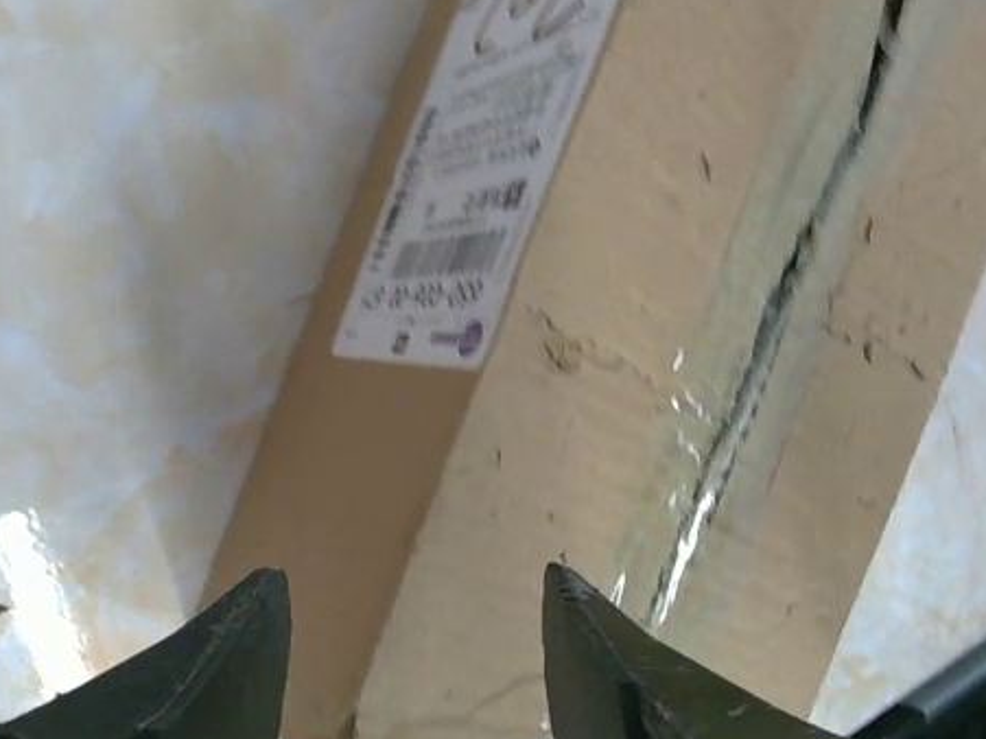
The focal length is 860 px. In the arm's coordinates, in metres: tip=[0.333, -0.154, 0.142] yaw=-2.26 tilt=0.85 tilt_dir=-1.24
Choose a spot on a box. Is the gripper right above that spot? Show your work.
Box: at (637, 337)
Spot straight below the gripper: (198, 479)
Error right in the image ≈ 0.075 m
Error up in the image ≈ 0.042 m
Image right, in the arm's axes = (cos(yaw), sin(yaw)) = (cos(-2.26), sin(-2.26)) = (-0.636, -0.772)
Image up, in the arm's axes = (-sin(yaw), cos(yaw)) = (0.772, -0.636)
Move = error right × image right + error up × image up = 0.075 × (-0.636, -0.772) + 0.042 × (0.772, -0.636) = (-0.015, -0.085) m
Target = tip + move = (0.333, -0.154) + (-0.015, -0.085) = (0.318, -0.239) m
Length of the move = √((-0.015)² + (-0.085)²) = 0.086 m
Lined up (within 0.02 m)? 0.086 ≥ 0.02, so no
